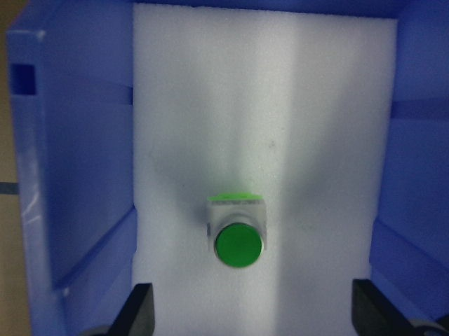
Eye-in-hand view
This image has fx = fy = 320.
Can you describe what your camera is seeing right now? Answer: A small pale box with a round green button on it sits on a white padded surface inside a blue bin, with the dark tips of your gripper at the bottom edge.
how far apart the button near column 237, row 234 and the blue bin near column 77, row 175 Answer: 9.0 centimeters
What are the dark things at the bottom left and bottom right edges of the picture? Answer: They look like the fingers of your own gripper.
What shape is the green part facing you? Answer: Round, like a circle.
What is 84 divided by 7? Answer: 12
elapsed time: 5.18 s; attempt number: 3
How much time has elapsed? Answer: 5.18 s
How far back from the lens is the blue bin near column 77, row 175? Answer: 15.5 centimeters
